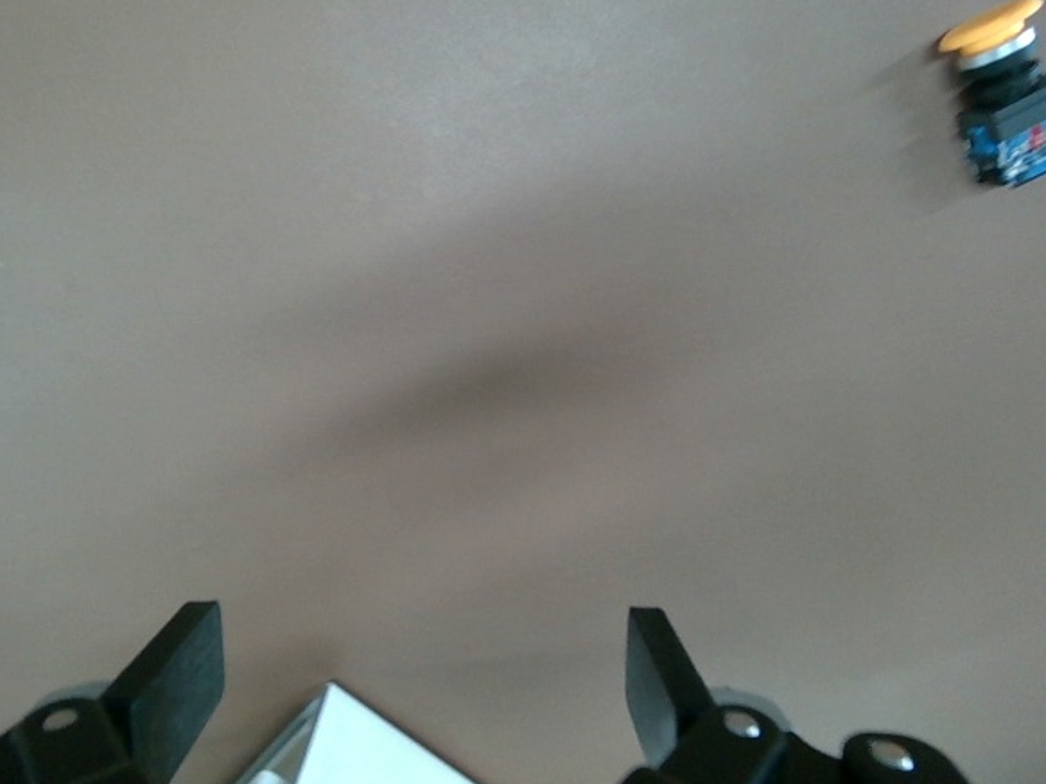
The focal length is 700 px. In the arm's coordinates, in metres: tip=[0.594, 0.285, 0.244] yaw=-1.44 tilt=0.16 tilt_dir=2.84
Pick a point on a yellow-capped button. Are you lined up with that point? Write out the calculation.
Yellow-capped button: at (996, 27)
Spot straight below the gripper: (482, 363)
Gap right in the image ≈ 0.239 m
Gap up in the image ≈ 0.169 m
Image right, in the arm's axes = (cos(yaw), sin(yaw)) = (cos(-1.44), sin(-1.44)) = (0.130, -0.991)
Image up, in the arm's axes = (-sin(yaw), cos(yaw)) = (0.991, 0.130)
Move = gap right * image right + gap up * image up = 0.239 * (0.130, -0.991) + 0.169 * (0.991, 0.130) = (0.199, -0.215) m
Target = tip + move = (0.594, 0.285) + (0.199, -0.215) = (0.793, 0.070) m
Distance to move = sqrt(0.199^2 + (-0.215)^2) = 0.293 m
Lined up (within 0.02 m)? 0.293 >= 0.02, so no
